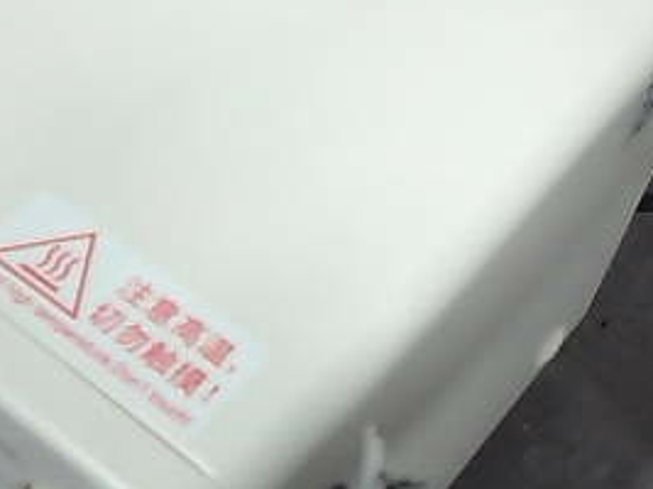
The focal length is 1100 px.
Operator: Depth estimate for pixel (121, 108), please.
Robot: 8.6 inches
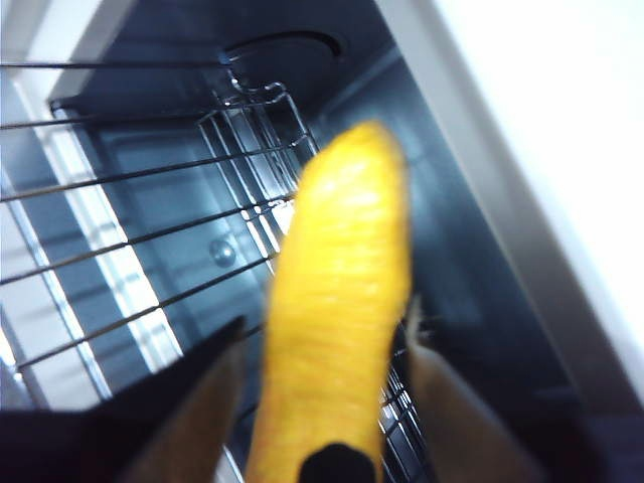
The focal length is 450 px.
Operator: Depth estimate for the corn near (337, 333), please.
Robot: 4.6 inches
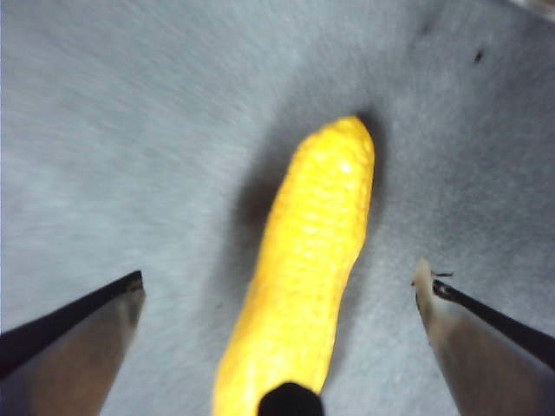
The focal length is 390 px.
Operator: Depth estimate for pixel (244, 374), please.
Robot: 5.6 inches
